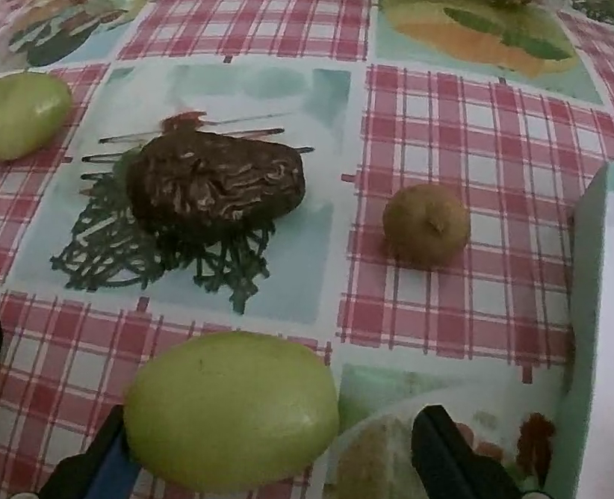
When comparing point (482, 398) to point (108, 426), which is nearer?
point (108, 426)

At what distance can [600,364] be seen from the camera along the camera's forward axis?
12.6cm

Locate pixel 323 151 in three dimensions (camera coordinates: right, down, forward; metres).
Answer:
(0.007, -0.037, 0.172)

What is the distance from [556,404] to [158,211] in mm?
136

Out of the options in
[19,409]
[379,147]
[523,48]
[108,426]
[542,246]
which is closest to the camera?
[108,426]

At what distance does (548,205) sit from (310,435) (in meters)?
0.127

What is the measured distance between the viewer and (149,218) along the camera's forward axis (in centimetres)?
13.3

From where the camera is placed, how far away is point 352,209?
0.523 ft

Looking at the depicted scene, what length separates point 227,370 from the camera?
0.097m

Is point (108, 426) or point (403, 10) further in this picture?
point (403, 10)

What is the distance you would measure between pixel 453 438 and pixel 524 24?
239mm

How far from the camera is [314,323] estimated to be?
13.8cm

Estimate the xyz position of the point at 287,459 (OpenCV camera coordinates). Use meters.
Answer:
(-0.004, 0.046, 0.093)

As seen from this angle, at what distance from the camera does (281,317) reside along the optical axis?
0.139m

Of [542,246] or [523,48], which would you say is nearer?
[542,246]

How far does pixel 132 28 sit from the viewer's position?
223mm

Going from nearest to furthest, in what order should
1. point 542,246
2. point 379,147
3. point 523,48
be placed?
point 542,246 → point 379,147 → point 523,48

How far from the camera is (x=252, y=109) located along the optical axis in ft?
0.604

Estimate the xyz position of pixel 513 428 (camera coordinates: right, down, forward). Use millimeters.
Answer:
(63, 52, 120)

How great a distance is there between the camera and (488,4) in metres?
0.233

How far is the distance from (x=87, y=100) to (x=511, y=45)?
21.3 centimetres

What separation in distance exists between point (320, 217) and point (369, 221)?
17mm

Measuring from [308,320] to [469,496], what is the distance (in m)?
0.077
